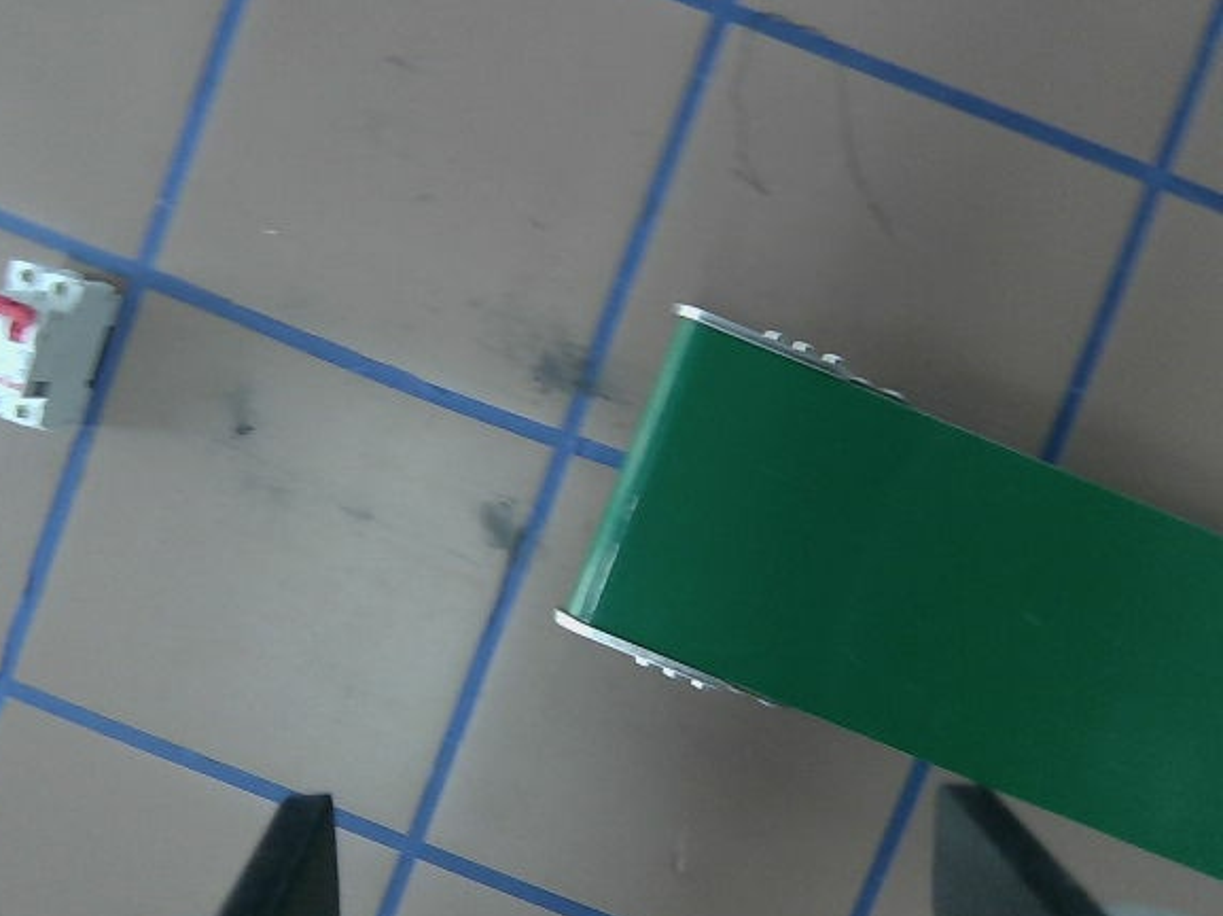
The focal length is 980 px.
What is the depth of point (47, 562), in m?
0.53
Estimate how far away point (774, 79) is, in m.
0.51
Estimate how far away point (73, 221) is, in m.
0.52
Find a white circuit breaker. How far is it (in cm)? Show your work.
Location: (32, 333)
Opposite edges: (3, 417), (53, 268)
Span in pixels = √((53 - 3)² + (417 - 268)²) = 157 px
True span ≈ 7.7 cm
Depth = focal length × true span / span in pixels = 980 × 7.7 / 157 = 48.1 cm
